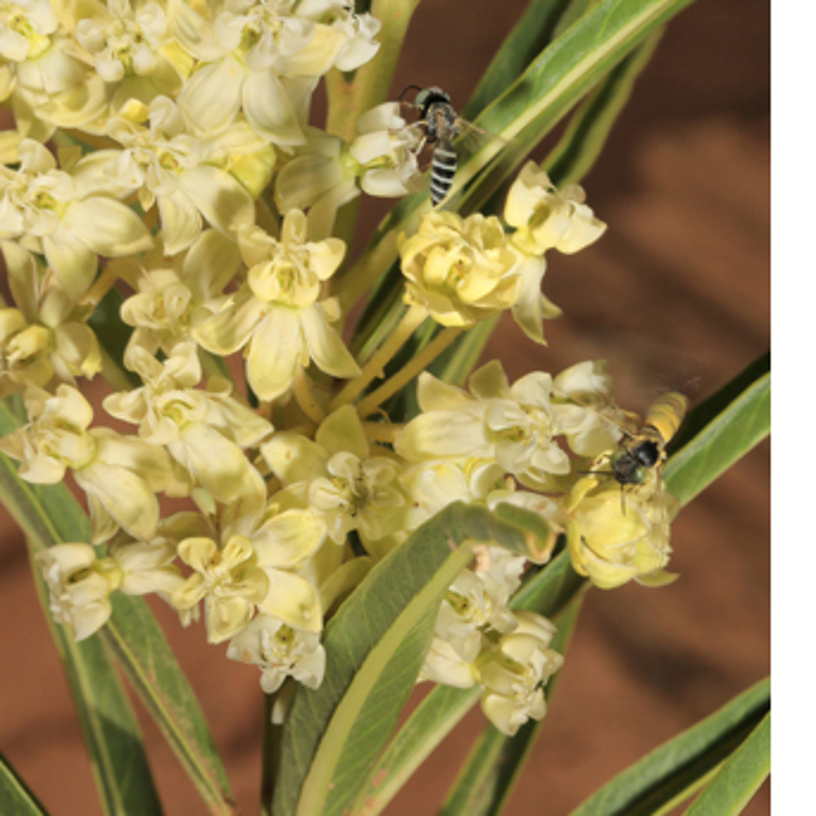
**Question:** What's the camera depth reading for the pale yellow flower at (281, 310)?
**Answer:** Around 125 millimeters.

**Question:** How long is the pale yellow flower at (281, 310) at its longest point?
**Answer:** It comes to about 13 millimeters.

